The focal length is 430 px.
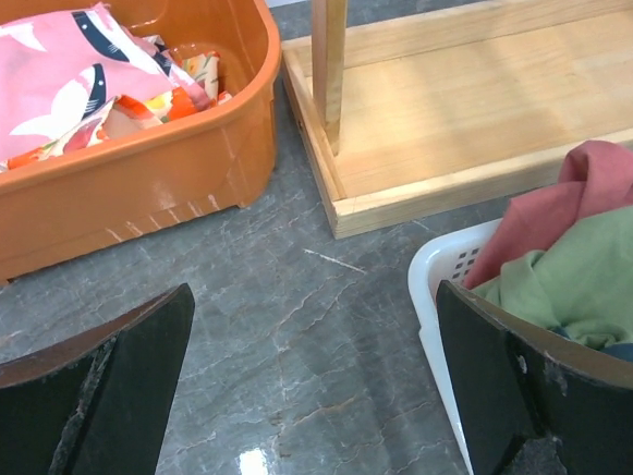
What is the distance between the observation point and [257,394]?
0.372m

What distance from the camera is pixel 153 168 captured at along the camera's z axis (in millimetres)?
323

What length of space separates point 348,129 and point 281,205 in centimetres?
12.3

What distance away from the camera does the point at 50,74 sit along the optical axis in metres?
0.399

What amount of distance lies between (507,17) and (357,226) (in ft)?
1.158

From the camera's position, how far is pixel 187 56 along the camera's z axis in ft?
1.694

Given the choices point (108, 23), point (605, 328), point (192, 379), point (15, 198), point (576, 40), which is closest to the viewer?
point (605, 328)

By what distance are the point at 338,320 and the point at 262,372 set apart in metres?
0.083

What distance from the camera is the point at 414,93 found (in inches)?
20.27

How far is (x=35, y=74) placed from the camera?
395mm

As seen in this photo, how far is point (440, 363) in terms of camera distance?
279 mm

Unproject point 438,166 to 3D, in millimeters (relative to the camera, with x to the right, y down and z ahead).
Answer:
(134, -78, 469)

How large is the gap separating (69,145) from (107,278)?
0.556 ft

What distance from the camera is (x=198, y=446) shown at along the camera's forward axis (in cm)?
35.5

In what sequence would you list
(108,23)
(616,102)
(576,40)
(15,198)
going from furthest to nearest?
(576,40) > (616,102) > (108,23) > (15,198)

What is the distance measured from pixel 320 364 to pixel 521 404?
1.012 feet

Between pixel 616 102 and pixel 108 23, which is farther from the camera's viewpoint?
pixel 616 102

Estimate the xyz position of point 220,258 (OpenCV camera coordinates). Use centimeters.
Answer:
(-9.6, 2.1, 43.0)

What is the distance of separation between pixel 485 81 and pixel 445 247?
0.308 m

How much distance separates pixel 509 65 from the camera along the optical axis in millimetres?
533

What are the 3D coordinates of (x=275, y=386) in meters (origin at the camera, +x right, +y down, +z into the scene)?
(-0.037, 0.131, 0.375)

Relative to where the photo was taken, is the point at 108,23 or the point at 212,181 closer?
the point at 212,181

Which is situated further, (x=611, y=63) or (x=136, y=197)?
(x=611, y=63)
